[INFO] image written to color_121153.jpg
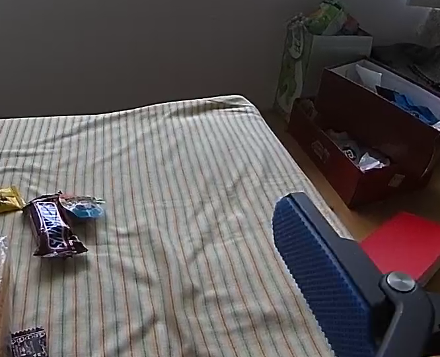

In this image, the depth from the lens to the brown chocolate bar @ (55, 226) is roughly 12.1 in.
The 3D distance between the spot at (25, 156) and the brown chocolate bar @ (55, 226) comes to 5.2 in.
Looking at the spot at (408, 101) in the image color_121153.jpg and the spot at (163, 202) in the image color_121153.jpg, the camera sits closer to the spot at (163, 202) in the image color_121153.jpg.
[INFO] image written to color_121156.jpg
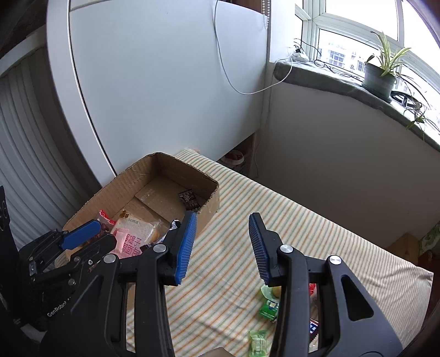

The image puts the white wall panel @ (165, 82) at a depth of 11.9 in.
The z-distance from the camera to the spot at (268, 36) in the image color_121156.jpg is 18.2 in.
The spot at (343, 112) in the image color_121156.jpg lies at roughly 17.8 in from the camera.
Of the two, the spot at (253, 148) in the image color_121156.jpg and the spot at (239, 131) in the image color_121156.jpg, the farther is the spot at (253, 148) in the image color_121156.jpg.
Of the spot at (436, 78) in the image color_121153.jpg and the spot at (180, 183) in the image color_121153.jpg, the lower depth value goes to the spot at (180, 183) in the image color_121153.jpg.
